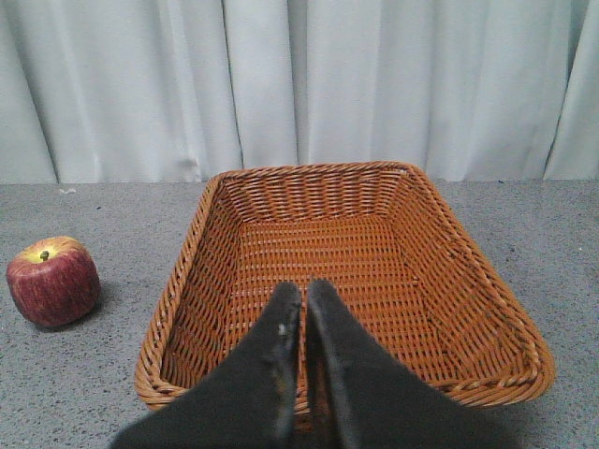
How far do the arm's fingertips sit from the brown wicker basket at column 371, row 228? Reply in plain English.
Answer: approx 40.1 centimetres
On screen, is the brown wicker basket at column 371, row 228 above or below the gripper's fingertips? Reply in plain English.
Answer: In the image, the brown wicker basket at column 371, row 228 is above the gripper's fingertips.
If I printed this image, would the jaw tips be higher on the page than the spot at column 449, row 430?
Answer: Yes.
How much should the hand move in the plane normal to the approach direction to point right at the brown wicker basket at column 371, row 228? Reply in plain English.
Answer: It's 8.4 centimetres right and 13.0 centimetres down.
